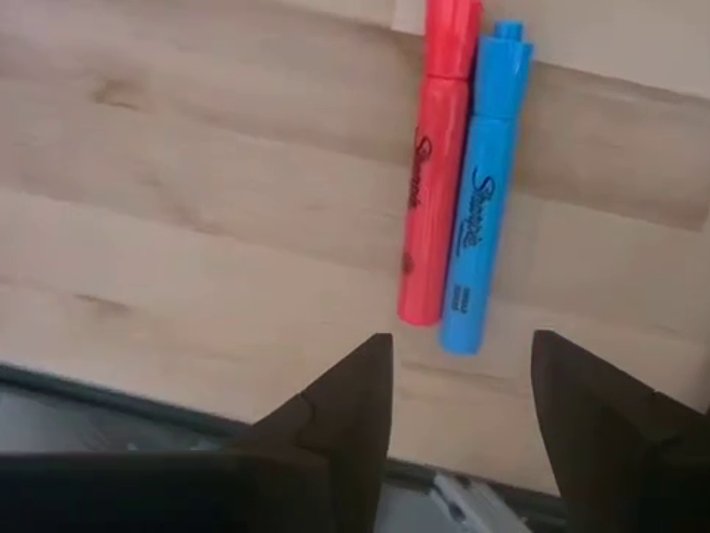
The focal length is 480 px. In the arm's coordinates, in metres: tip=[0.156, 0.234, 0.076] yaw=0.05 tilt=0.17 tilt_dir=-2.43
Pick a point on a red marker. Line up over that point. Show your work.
Red marker: at (435, 163)
Going straight down, the gripper lands at: (480, 234)
Gap right in the image ≈ -0.017 m
Gap up in the image ≈ 0.023 m
Image right, in the arm's axes = (cos(yaw), sin(yaw)) = (cos(0.05), sin(0.05)) = (0.999, 0.050)
Image up, in the arm's axes = (-sin(yaw), cos(yaw)) = (-0.050, 0.999)
Move = gap right · image right + gap up · image up = -0.017 · (0.999, 0.050) + 0.023 · (-0.050, 0.999) = (-0.018, 0.022) m
Goal = tip + move = (0.156, 0.234) + (-0.018, 0.022) = (0.138, 0.256) m
Length of the move = √((-0.018)² + 0.022²) = 0.028 m
Lined up to begin with (within 0.02 m)? 0.028 ≥ 0.02, so no
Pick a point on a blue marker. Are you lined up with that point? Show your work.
Blue marker: at (482, 200)
Going straight down, the gripper lands at: (480, 234)
Gap right in the image ≈ 0.001 m
Gap up in the image ≈ 0.012 m
Image right, in the arm's axes = (cos(yaw), sin(yaw)) = (cos(0.05), sin(0.05)) = (0.999, 0.050)
Image up, in the arm's axes = (-sin(yaw), cos(yaw)) = (-0.050, 0.999)
Move = gap right · image right + gap up · image up = 0.001 · (0.999, 0.050) + 0.012 · (-0.050, 0.999) = (0.000, 0.012) m
Goal = tip + move = (0.156, 0.234) + (0.000, 0.012) = (0.156, 0.246) m
Length of the move = √(0.000² + 0.012²) = 0.012 m
Lined up (within 0.02 m)? 0.012 < 0.02, so yes
